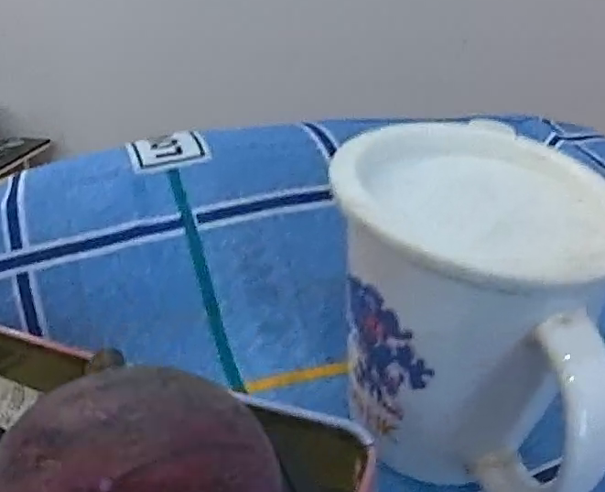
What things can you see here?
A lidded mug, a round dark reddish object, an open container, patterned fabric, a wall
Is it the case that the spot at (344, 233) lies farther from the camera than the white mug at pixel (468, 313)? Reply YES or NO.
YES.
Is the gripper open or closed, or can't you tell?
Can't tell; no gripper is clearly visible
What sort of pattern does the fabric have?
Crossing lines, like a large check
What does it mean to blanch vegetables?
Boil them briefly, then cool them in ice water
